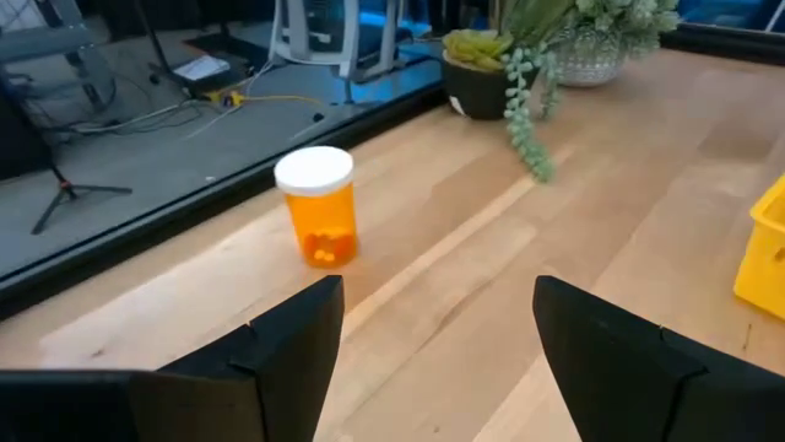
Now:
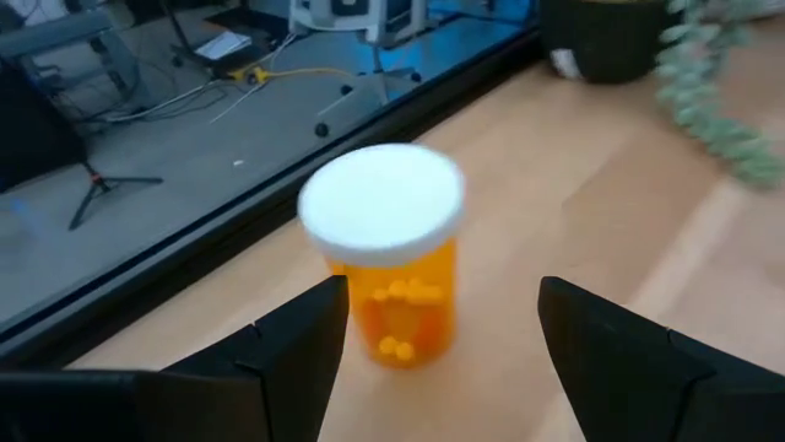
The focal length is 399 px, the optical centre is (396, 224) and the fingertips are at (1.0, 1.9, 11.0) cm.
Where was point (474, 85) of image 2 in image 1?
[399, 115]
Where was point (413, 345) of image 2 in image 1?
[334, 255]
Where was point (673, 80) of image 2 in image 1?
[512, 119]
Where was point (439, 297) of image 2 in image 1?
[349, 232]
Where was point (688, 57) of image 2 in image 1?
[518, 105]
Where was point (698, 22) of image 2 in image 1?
[522, 87]
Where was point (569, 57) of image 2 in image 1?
[457, 101]
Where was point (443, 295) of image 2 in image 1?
[350, 231]
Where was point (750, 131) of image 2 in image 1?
[544, 151]
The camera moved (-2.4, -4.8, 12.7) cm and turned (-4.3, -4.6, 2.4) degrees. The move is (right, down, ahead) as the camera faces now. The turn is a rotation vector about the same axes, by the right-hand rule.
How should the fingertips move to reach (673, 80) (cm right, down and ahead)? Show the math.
Same point in image 1: (512, 119)
Lens distortion: small
With the camera's turn undone = (512, 119) rotated by (4.3, 4.6, -2.4) degrees = (545, 77)
Shift in x = 545 - 673 = -128 px
Pixels from centre = 545 - 396 = 149 px
Depth = (focal length * move right - pixels from centre * move ahead) / shift = (399 * (-2.4) - 149 * 12.7) / (-128) = (-957.6 - 1892.3) / (-128) = -2849.9 / (-128) = 22.3 cm
Right of the camera ~ 15.7 cm
Down from the camera ~ -8.2 cm
From the fingertips = (right, down, depth) - fingertips = (15.7, -8.2, 22.3) - (1.0, 1.9, 11.0) = (14.7, -10.1, 11.3) cm
Would closing now pinch that exact spot? no
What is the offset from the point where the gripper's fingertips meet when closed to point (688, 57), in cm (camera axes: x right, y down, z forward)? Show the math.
Same point in image 1: (518, 105)
Lens distortion: small
With the camera's turn undone = (518, 105) rotated by (4.3, 4.6, -2.4) degrees = (552, 62)
Shift in x = 552 - 688 = -136 px
Pixels from centre = 552 - 396 = 156 px
Depth = (focal length * move right - pixels from centre * move ahead) / shift = (399 * (-2.4) - 156 * 12.7) / (-136) = (-957.6 - 1981.2) / (-136) = -2938.8 / (-136) = 21.6 cm
Right of the camera ~ 16.1 cm
Down from the camera ~ -9.2 cm
From the fingertips = (right, down, depth) - fingertips = (16.1, -9.2, 21.6) - (1.0, 1.9, 11.0) = (15.1, -11.1, 10.6) cm
Would closing now pinch that exact spot? no
